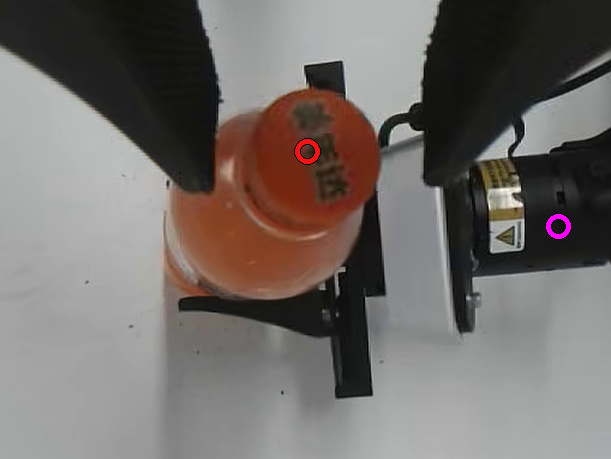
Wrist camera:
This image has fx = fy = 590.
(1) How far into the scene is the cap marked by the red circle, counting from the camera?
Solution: Roughly 12.3 centimetres.
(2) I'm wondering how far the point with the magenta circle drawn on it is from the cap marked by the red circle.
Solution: Roughly 16.9 centimetres.
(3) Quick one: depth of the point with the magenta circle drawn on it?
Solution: Roughly 25.2 centimetres.
